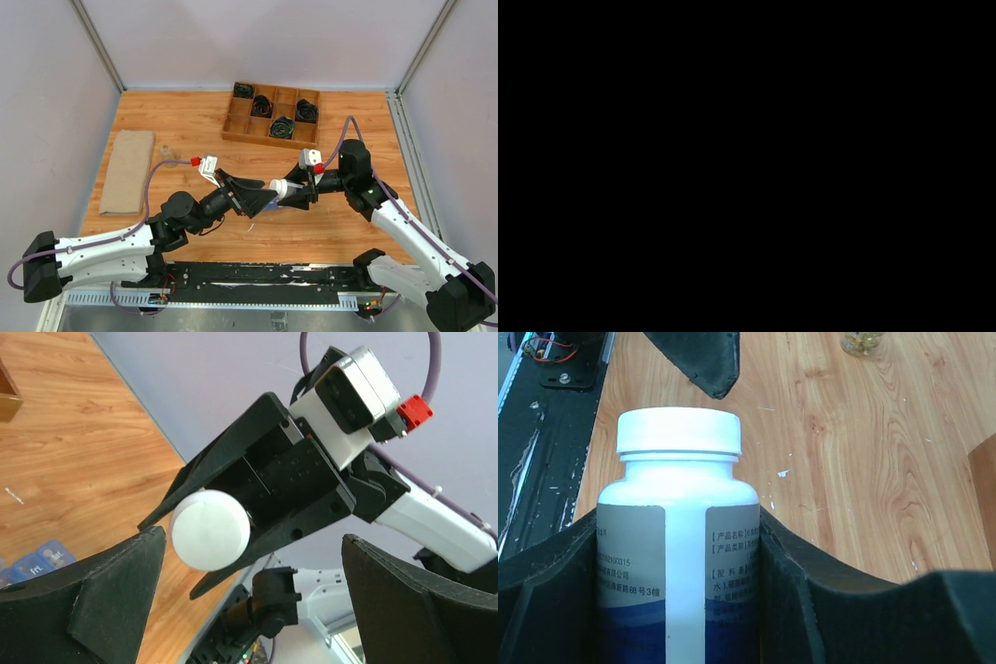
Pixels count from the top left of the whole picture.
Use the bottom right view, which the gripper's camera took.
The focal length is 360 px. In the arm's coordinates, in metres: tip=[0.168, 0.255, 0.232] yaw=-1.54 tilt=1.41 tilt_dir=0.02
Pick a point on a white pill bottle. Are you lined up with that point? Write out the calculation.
White pill bottle: at (676, 575)
Spot straight below the gripper: (681, 509)
Error right in the image ≈ -0.001 m
Error up in the image ≈ -0.038 m
Image right, in the arm's axes = (cos(yaw), sin(yaw)) = (cos(-1.54), sin(-1.54)) = (0.031, -1.000)
Image up, in the arm's axes = (-sin(yaw), cos(yaw)) = (1.000, 0.031)
Move = error right × image right + error up × image up = -0.001 × (0.031, -1.000) + (-0.038) × (1.000, 0.031) = (-0.038, 0.000) m
Goal = tip + move = (0.168, 0.255) + (-0.038, 0.000) = (0.130, 0.255) m
Distance to move = √((-0.038)² + 0.000²) = 0.038 m
Lined up (within 0.02 m)? 0.038 ≥ 0.02, so no
